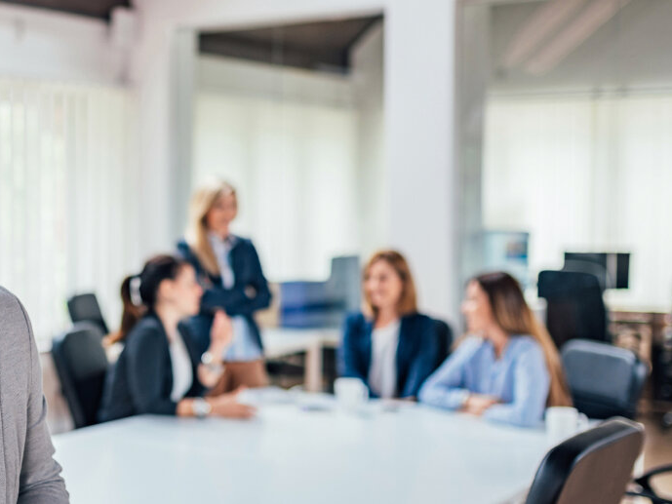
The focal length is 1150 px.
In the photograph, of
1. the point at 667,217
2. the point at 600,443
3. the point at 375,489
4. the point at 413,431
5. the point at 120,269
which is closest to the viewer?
the point at 600,443

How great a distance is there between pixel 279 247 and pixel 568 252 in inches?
67.3

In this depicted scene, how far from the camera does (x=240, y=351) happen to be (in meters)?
5.22

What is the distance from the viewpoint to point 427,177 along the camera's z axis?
613cm

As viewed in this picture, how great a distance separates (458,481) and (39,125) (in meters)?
3.95

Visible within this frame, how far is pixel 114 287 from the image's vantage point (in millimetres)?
6903

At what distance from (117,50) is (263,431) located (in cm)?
388

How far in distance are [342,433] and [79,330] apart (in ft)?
3.77

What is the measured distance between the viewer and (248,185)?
6871mm

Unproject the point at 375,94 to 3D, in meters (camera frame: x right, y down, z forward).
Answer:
(0.21, -0.86, 6.36)

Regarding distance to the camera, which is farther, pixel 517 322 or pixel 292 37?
pixel 292 37

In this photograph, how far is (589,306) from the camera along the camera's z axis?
5.90 meters

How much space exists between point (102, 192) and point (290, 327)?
1.37 meters

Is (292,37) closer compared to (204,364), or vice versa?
(204,364)

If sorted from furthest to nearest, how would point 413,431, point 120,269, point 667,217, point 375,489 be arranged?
point 120,269 → point 667,217 → point 413,431 → point 375,489

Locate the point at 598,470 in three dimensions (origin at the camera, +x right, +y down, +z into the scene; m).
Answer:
(0.48, 0.40, 2.22)

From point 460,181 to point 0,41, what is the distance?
2.57m

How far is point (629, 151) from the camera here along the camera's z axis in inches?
227

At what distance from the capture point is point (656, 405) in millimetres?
5877

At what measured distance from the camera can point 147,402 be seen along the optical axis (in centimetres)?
379

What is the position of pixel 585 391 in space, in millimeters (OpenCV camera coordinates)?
(906, 514, 4430)

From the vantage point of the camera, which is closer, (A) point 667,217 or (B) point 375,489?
(B) point 375,489

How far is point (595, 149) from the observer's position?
5861 mm
